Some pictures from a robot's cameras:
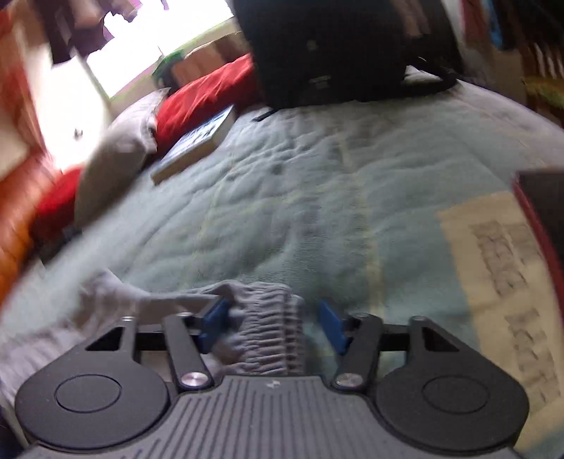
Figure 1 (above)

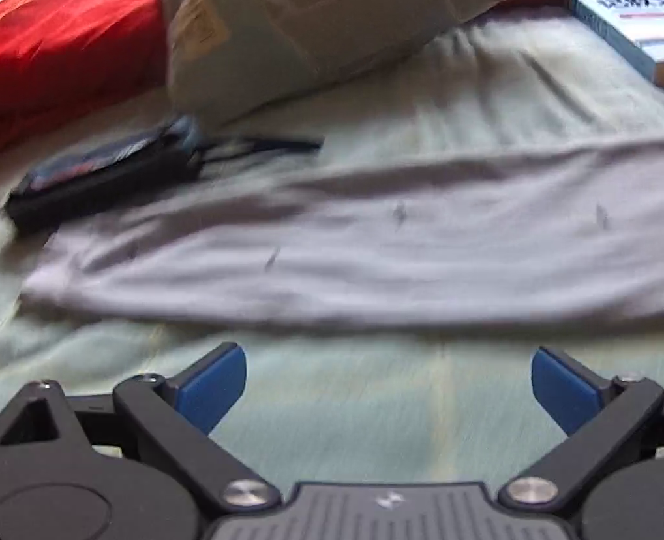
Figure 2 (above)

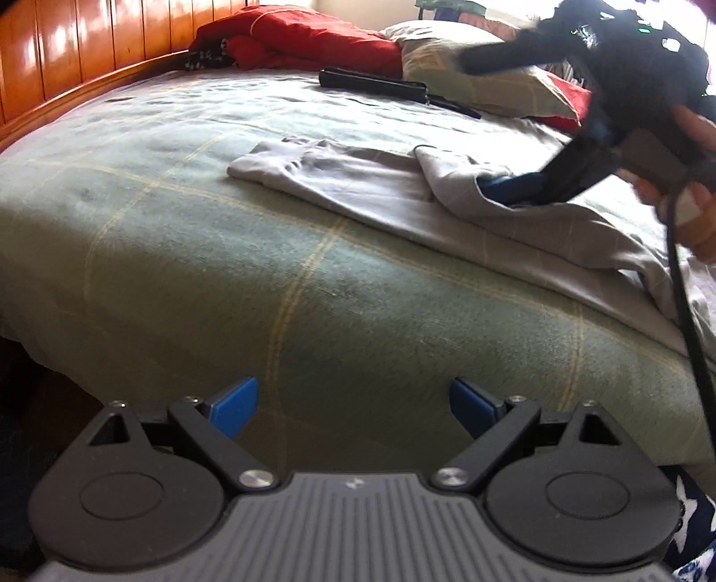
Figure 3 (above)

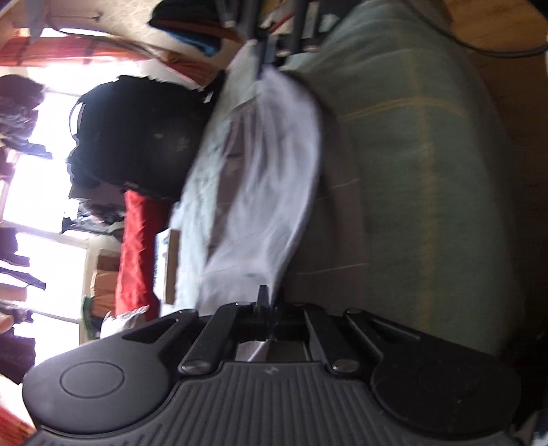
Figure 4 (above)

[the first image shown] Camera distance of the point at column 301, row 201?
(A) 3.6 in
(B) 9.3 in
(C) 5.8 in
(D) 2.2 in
B
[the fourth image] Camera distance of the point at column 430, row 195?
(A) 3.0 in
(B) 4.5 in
B
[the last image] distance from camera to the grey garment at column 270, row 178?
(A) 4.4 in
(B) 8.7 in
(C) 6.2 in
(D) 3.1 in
B
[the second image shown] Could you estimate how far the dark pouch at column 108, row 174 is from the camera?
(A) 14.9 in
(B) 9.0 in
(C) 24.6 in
A
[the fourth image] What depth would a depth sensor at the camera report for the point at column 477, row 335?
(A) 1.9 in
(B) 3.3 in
B
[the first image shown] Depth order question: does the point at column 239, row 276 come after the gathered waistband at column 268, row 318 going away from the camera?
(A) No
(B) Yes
B
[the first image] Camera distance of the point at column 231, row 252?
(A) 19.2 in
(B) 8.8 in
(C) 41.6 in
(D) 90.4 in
B
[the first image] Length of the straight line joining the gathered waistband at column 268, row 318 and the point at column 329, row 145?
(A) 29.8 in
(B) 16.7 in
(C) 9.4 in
C
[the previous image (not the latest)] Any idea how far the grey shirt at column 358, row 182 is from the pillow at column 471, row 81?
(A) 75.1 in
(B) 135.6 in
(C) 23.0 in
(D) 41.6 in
C
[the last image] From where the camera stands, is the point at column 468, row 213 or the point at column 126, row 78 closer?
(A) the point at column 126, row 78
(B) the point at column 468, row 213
B
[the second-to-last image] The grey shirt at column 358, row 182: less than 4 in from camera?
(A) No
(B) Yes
A
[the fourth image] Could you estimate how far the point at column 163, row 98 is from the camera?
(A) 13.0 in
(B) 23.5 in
B
